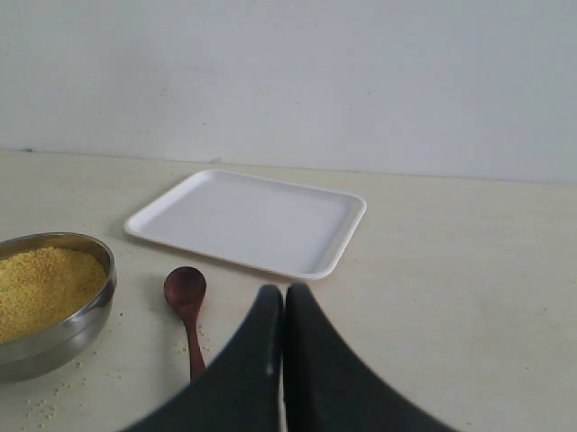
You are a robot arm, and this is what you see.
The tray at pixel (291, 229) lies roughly 41.2 cm from the fingertips.
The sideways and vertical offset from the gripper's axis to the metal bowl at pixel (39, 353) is 16.9 cm left and 13.8 cm down.
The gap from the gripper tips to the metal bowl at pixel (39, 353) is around 26.7 cm.
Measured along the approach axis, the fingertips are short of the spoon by 27.3 cm.
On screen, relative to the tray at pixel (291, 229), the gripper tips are lower.
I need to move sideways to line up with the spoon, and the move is 9.4 cm left.
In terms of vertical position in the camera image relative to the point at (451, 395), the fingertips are further up.
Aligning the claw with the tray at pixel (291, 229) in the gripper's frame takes 1.1 cm right and 15.0 cm down.
